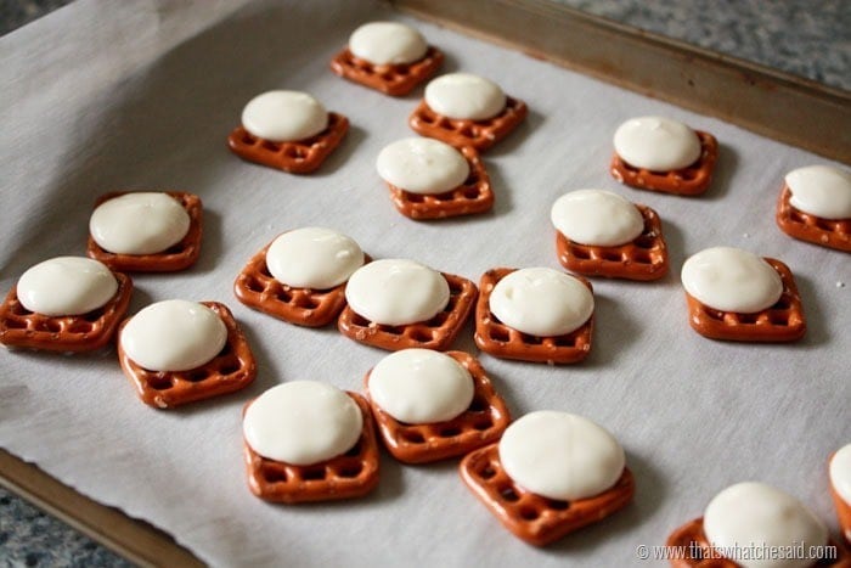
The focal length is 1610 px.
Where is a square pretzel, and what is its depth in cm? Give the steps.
Pixel: (535, 506)
Edges: (465, 482), (624, 506)
Span in pixels = √((624 - 465)² + (506 - 482)²) = 161 px
True span ≈ 3.7 cm
Distance from the camera = focal length × true span / span in pixels = 1610 × 3.7 / 161 = 37.0 cm
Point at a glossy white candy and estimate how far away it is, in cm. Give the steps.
Pixel: (561, 455)
Edges: (500, 443), (623, 467)
Span in pixels = √((623 - 500)² + (467 - 443)²) = 125 px
True span ≈ 2.9 cm
Distance from the camera = focal length × true span / span in pixels = 1610 × 2.9 / 125 = 37.4 cm
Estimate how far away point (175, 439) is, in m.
0.392
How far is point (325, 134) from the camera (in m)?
0.487
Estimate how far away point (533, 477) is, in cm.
37.5
